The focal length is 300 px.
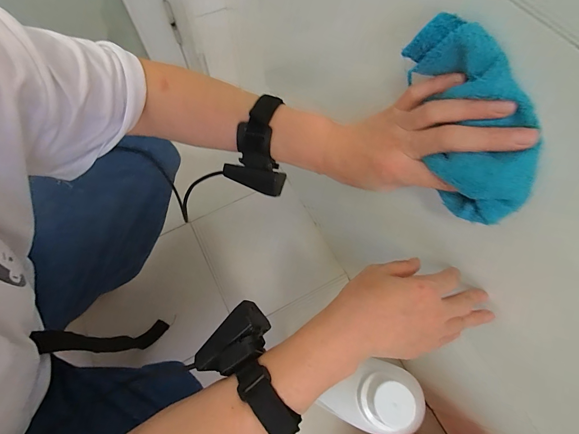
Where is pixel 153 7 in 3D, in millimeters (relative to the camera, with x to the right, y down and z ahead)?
(-310, -475, 680)

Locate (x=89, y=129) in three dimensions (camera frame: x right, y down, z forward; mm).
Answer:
(-183, -80, 272)

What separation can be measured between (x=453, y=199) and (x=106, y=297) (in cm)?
70.3

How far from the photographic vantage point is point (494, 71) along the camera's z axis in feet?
0.647

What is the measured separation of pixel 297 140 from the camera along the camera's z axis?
30.6 centimetres

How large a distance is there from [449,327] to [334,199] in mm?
491

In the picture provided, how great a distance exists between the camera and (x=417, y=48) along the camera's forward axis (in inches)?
8.86

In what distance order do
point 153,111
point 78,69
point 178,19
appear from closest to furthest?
point 78,69 < point 153,111 < point 178,19

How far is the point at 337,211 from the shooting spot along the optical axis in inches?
29.42

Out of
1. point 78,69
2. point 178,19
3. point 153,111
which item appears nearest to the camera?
point 78,69

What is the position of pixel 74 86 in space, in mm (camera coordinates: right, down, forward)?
(-170, -104, 236)

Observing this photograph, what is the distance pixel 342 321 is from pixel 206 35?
73.5 cm

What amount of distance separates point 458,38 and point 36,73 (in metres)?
0.295

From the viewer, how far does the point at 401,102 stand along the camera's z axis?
0.261 meters

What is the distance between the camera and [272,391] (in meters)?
0.233

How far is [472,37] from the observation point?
0.198 m

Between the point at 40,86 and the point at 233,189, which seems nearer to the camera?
the point at 40,86

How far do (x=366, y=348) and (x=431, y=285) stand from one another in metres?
0.081

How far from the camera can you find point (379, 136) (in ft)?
0.887

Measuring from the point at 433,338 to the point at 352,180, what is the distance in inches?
6.32

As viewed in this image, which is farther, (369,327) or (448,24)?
(369,327)

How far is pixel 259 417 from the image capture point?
0.745ft
